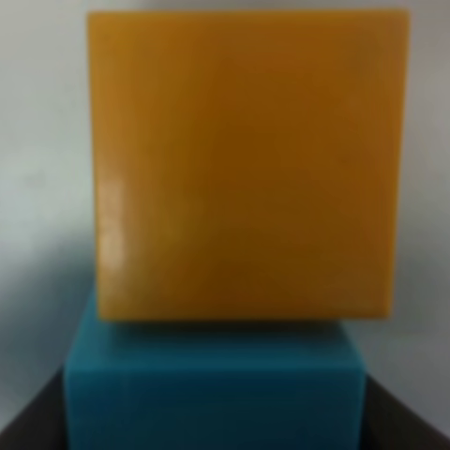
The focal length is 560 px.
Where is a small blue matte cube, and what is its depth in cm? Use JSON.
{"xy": [214, 395], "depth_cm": 7.7}
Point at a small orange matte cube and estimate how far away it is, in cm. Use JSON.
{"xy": [247, 164], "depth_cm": 7.7}
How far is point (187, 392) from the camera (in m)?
0.077
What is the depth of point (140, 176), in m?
0.078
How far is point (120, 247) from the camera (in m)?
0.078
